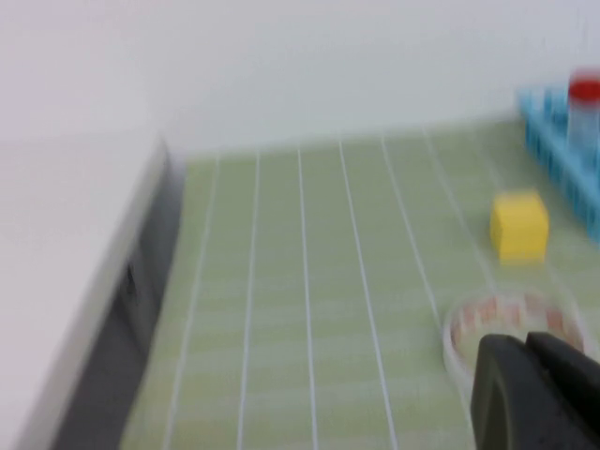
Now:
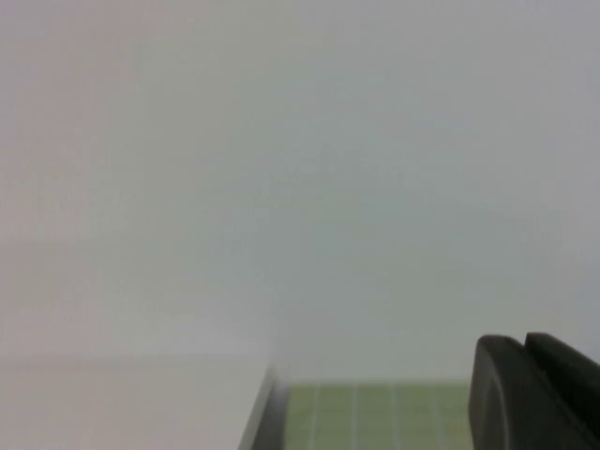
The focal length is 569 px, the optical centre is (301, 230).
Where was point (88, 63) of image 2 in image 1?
out of view
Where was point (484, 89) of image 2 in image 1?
out of view
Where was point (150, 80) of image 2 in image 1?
out of view
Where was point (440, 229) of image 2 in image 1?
out of view
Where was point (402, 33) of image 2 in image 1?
out of view
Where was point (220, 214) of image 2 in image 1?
out of view
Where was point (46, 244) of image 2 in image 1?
out of view
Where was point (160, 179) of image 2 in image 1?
out of view
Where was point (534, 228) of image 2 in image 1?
out of view
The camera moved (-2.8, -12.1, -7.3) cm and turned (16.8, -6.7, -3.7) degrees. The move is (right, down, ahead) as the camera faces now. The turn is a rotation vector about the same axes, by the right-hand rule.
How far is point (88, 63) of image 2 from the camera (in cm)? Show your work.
Same point in image 1: out of view, so can't triangulate
Estimated depth: about 69.8 cm
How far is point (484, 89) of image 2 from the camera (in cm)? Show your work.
Same point in image 1: out of view, so can't triangulate
Estimated depth: about 63.3 cm
